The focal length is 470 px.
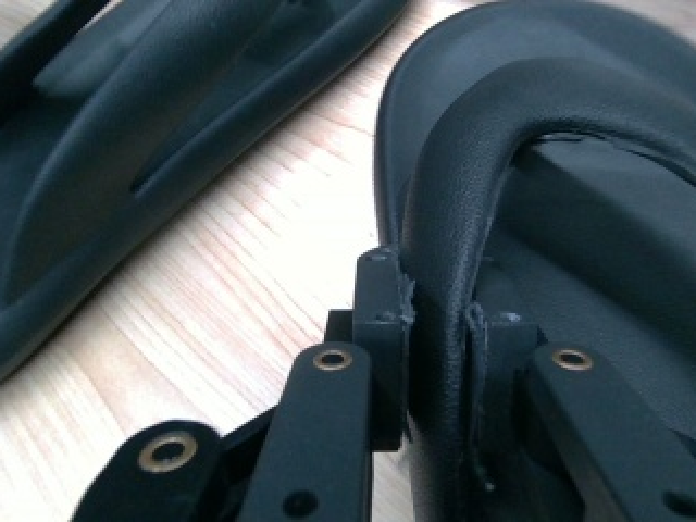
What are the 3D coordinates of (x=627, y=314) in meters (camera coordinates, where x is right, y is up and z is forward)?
(0.068, -0.013, 0.109)

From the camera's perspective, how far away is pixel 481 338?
7.8 cm

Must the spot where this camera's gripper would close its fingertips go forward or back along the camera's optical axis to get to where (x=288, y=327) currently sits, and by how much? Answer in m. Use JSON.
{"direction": "forward", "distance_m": 0.050}

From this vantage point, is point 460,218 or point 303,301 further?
point 303,301

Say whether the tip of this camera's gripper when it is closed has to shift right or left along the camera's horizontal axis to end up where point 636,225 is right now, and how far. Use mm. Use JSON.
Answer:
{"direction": "right", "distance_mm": 54}

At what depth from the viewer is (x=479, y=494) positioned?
79 millimetres

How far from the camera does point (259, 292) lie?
17.0 centimetres

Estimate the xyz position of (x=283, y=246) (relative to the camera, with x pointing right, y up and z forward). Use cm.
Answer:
(-2.3, 0.5, 17.4)

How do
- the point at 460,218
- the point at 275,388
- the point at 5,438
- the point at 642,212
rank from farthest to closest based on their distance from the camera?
1. the point at 5,438
2. the point at 275,388
3. the point at 642,212
4. the point at 460,218

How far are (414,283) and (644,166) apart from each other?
75 millimetres

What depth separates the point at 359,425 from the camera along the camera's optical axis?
5.9 cm

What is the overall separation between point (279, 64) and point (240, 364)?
4.31 inches

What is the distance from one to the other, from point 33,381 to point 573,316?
0.193m

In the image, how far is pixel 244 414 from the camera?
0.154 m

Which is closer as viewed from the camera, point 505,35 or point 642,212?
point 642,212

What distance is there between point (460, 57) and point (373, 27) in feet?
0.127

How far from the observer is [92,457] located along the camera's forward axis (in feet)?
0.547

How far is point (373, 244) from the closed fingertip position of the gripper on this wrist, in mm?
54

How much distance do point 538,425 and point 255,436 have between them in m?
0.041

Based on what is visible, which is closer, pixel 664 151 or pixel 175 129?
pixel 664 151

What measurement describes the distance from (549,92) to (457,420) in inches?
2.84

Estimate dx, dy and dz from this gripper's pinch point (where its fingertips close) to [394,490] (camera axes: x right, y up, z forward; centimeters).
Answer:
(-0.6, -5.2, 1.2)

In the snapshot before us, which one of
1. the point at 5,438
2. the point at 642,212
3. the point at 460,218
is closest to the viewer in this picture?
the point at 460,218

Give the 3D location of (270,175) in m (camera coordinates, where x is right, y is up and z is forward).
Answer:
(-0.030, 0.034, 0.188)

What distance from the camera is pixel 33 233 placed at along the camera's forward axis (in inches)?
6.24

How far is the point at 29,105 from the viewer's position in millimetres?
212

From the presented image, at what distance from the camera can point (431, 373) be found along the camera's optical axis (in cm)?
8.3
